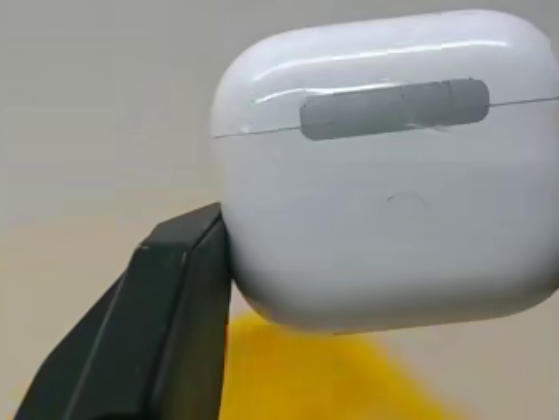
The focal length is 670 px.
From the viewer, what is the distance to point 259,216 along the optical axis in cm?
9.0

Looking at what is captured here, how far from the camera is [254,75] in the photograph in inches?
3.49

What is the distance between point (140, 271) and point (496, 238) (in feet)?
0.149

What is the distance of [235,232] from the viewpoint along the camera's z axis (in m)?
0.092

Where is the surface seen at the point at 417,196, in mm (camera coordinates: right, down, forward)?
(18, -2, 86)

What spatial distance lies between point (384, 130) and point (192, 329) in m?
0.034

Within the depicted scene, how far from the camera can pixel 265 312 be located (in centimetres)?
9.5

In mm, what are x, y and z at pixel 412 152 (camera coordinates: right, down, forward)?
(17, -8, 86)

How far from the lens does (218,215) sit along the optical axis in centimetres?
9.8

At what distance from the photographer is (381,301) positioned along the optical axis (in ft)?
0.293

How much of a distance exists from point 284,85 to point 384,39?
0.048 ft

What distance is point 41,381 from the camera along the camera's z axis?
0.066 metres

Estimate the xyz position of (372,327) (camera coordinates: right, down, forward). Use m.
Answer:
(0.013, 0.016, 0.093)

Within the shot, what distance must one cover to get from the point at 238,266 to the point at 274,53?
0.029 m

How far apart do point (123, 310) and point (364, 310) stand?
3.3 centimetres

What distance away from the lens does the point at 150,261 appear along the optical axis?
0.273ft

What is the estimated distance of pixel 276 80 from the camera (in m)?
0.088
